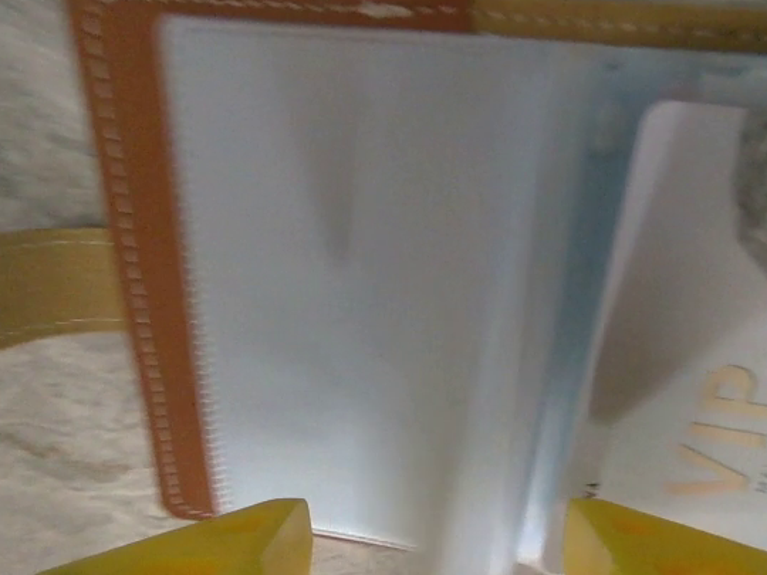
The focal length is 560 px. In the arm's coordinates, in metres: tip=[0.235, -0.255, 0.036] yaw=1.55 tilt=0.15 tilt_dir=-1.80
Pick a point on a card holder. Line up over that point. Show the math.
Card holder: at (367, 188)
Where the gripper would land: (450, 459)
Gap right in the picture: about -0.014 m
Gap up in the picture: about 0.053 m
Picture right, in the arm's axes = (cos(yaw), sin(yaw)) = (cos(1.55), sin(1.55)) = (0.021, 1.000)
Picture up, in the arm's axes = (-sin(yaw), cos(yaw)) = (-1.000, 0.021)
Move = gap right * picture right + gap up * picture up = -0.014 * (0.021, 1.000) + 0.053 * (-1.000, 0.021) = (-0.053, -0.013) m
Target = tip + move = (0.235, -0.255) + (-0.053, -0.013) = (0.182, -0.268) m
Length of the move = sqrt((-0.053)^2 + (-0.013)^2) = 0.055 m
Lined up before moving (within 0.02 m)? 0.055 >= 0.02, so no
